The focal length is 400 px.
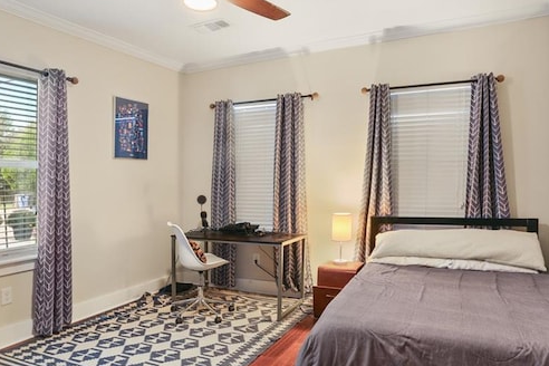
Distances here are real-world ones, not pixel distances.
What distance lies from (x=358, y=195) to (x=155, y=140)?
232cm

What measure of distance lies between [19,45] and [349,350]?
3.26 meters

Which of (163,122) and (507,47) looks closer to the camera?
(507,47)

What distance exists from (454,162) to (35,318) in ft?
12.3

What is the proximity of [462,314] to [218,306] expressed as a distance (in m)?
2.48

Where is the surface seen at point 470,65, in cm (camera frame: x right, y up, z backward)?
(171, 103, -346)

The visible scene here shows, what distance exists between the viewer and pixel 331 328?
1.85 metres

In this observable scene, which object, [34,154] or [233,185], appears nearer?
[34,154]

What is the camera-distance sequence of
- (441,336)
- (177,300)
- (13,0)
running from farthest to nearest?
(177,300) > (13,0) > (441,336)

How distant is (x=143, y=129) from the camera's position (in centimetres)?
426

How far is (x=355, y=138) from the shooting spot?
3911 mm

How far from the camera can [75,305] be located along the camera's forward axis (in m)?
3.50

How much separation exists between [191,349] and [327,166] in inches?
84.4

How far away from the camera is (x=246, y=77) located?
4452 mm

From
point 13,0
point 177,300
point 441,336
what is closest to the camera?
point 441,336

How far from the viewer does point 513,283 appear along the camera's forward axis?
251 centimetres

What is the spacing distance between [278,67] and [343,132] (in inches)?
40.4

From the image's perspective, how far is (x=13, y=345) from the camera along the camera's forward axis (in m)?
2.97

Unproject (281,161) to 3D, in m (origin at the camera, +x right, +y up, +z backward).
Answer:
(0.08, 0.23, -4.14)

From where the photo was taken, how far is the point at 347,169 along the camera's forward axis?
13.0 feet

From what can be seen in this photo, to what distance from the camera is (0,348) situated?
2905 mm

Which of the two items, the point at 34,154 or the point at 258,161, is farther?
the point at 258,161

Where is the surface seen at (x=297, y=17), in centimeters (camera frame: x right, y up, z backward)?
(19, 139, -333)
